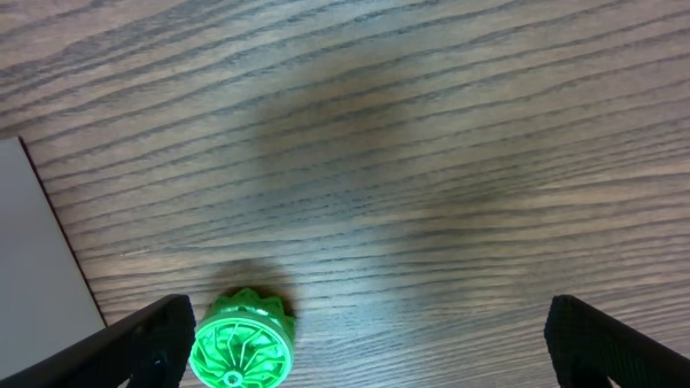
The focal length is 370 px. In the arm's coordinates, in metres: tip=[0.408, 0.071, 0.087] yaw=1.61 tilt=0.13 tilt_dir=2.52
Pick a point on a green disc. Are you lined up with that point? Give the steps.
Green disc: pixel (241, 358)
Spot straight below the gripper: (350, 190)
Gap right in the image ≈ -0.055 m
Gap up in the image ≈ -0.079 m
Image right, in the arm's axes = (cos(yaw), sin(yaw)) = (cos(1.61), sin(1.61)) = (-0.039, 0.999)
Image up, in the arm's axes = (-sin(yaw), cos(yaw)) = (-0.999, -0.039)
Move = gap right × image right + gap up × image up = -0.055 × (-0.039, 0.999) + (-0.079) × (-0.999, -0.039) = (0.081, -0.052) m
Goal = tip + move = (0.408, 0.071) + (0.081, -0.052) = (0.489, 0.019) m
Length of the move = √(0.081² + (-0.052)²) = 0.096 m
Lined up (within 0.02 m)? 0.096 ≥ 0.02, so no
